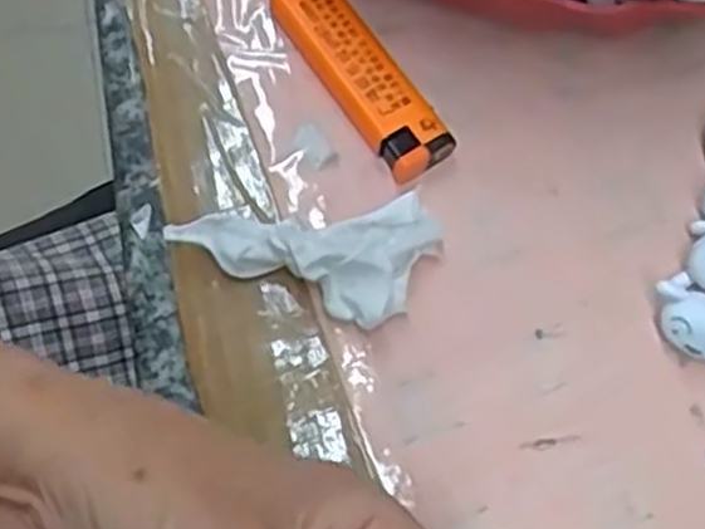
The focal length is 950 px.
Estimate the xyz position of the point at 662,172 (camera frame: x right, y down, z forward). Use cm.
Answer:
(10.2, -3.0, 31.9)

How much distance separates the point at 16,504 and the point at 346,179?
146 mm

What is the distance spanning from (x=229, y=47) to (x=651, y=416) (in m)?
0.184

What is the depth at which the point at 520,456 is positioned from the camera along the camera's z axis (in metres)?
0.284

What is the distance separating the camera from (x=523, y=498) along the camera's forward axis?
279mm

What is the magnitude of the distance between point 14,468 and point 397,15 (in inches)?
8.02

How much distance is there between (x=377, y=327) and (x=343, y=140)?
0.066m

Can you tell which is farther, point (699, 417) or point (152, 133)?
point (152, 133)

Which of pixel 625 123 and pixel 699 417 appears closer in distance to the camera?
pixel 699 417

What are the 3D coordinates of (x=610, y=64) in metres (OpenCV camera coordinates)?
(0.089, -0.069, 0.334)

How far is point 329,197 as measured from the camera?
31.2 cm

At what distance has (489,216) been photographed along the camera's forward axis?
1.020 feet

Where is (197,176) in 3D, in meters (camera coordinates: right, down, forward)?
(-0.051, -0.029, 0.312)

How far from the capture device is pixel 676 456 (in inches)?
11.23

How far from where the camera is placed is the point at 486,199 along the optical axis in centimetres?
31.3

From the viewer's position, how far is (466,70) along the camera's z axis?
33.3cm

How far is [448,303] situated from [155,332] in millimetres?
93

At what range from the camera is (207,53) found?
1.085 ft

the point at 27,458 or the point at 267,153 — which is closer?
the point at 27,458

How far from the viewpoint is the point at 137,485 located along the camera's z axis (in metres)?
0.210

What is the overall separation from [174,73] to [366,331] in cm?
11.5

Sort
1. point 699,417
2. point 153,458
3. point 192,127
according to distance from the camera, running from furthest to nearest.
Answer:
1. point 192,127
2. point 699,417
3. point 153,458

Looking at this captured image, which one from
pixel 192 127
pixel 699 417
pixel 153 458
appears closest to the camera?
pixel 153 458
